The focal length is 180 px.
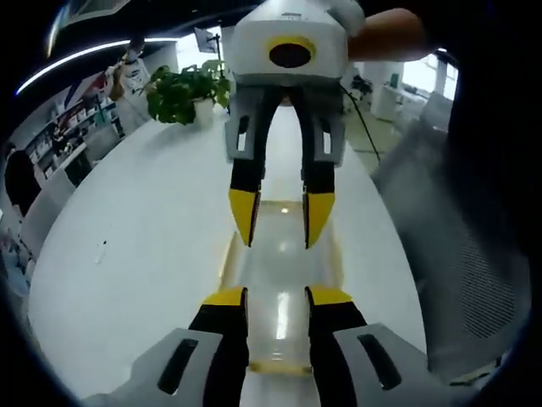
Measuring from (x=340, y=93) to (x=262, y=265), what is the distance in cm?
22.2

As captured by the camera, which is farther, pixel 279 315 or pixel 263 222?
pixel 263 222

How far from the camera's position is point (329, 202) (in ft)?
0.439

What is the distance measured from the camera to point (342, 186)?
35.1 centimetres

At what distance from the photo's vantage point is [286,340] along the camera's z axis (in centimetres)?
16.3

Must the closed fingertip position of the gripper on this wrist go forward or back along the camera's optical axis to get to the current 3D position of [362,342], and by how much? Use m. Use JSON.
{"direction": "back", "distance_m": 0.076}

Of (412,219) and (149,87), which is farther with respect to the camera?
(149,87)

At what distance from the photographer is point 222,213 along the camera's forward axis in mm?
309

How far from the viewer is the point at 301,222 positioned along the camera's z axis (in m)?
0.289

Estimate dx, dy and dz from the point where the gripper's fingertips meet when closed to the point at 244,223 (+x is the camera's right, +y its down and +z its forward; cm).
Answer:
(-2.3, -3.4, 1.6)

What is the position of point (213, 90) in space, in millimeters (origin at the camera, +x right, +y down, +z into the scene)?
(-247, -446, 579)

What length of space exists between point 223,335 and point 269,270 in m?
0.174

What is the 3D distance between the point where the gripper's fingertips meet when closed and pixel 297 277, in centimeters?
11.4

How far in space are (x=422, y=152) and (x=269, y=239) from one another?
337 millimetres

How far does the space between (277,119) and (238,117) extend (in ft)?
1.912

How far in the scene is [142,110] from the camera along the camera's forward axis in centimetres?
90.1

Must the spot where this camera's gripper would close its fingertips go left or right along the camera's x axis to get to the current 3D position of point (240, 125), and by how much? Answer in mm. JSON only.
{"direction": "left", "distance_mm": 25}

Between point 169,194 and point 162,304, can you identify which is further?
point 169,194

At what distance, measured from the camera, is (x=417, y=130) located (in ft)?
0.843

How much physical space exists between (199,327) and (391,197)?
0.409 meters

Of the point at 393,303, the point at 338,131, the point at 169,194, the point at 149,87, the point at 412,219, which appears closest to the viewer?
the point at 338,131

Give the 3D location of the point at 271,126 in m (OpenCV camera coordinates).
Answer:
(-0.017, -0.265, 0.587)

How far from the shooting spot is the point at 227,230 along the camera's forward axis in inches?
11.12

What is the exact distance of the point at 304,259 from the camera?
0.792 ft

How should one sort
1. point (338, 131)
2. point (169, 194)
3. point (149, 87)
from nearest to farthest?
point (338, 131)
point (169, 194)
point (149, 87)

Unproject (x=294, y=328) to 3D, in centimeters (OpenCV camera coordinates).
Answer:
(2.1, 14.8, 17.4)

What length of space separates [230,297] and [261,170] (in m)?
0.092
